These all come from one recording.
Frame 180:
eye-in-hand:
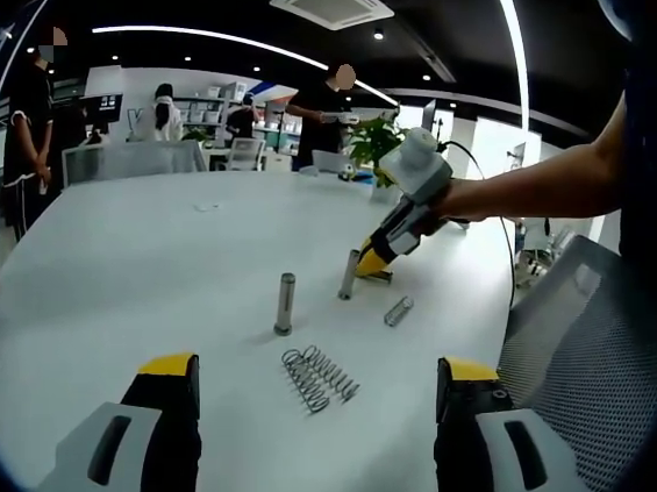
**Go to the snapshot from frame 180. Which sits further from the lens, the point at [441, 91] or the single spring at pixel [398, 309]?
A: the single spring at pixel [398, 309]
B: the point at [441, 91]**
B

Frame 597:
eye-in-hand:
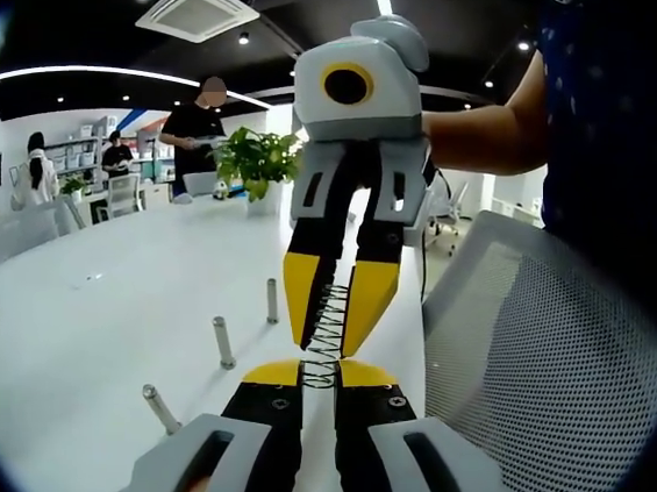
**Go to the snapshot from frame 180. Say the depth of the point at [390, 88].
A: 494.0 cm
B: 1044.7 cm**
A

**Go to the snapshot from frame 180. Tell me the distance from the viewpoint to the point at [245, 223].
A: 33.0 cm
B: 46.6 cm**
B

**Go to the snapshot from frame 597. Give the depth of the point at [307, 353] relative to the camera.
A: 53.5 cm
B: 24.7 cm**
B

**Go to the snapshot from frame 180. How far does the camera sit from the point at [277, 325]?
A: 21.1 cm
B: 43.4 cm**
A

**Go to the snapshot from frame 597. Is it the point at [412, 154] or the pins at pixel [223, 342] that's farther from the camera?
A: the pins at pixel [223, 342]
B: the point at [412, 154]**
A

